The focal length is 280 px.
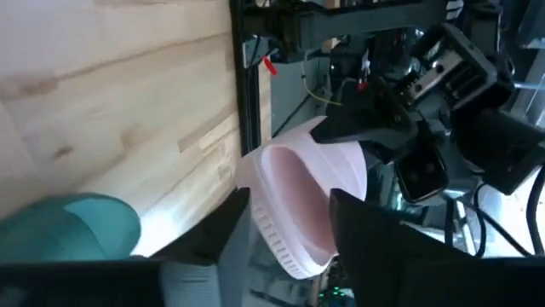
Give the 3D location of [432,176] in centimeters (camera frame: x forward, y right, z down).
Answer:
(24.0, 14.0, 2.1)

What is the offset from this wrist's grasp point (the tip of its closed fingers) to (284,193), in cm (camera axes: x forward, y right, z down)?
(6.4, -0.2, 0.7)

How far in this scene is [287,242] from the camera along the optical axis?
0.160m

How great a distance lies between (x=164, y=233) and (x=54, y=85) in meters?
0.278

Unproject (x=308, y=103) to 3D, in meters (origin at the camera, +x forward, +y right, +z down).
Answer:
(4.268, 0.585, -0.743)

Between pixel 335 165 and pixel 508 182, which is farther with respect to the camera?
pixel 508 182

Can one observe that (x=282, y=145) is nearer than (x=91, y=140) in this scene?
Yes

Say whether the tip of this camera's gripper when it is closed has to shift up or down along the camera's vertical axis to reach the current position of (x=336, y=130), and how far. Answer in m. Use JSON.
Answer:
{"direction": "up", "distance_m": 0.036}

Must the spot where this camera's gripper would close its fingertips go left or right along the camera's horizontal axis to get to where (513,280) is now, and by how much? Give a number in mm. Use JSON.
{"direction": "right", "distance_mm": 21}

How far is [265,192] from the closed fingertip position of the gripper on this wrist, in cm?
5.7

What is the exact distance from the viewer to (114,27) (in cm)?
31.1

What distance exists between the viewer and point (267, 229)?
16.4cm

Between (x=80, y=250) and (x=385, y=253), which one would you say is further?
(x=80, y=250)

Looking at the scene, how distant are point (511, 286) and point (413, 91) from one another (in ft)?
0.696

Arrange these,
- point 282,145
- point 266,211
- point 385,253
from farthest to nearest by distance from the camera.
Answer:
point 282,145
point 266,211
point 385,253

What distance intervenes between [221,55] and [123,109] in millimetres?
235

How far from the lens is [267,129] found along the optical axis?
0.780 meters

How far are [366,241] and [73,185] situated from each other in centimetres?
32.9

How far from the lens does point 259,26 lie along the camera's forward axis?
0.523 metres

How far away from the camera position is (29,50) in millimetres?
241

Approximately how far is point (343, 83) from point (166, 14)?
441.6 cm

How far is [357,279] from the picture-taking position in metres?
0.081

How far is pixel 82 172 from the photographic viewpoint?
30.6cm

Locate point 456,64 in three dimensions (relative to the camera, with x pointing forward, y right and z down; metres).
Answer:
(0.194, 0.131, -0.062)

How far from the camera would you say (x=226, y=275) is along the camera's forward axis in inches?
2.71

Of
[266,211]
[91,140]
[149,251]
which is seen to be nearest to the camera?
[266,211]

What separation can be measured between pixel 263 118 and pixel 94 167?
1.511 ft
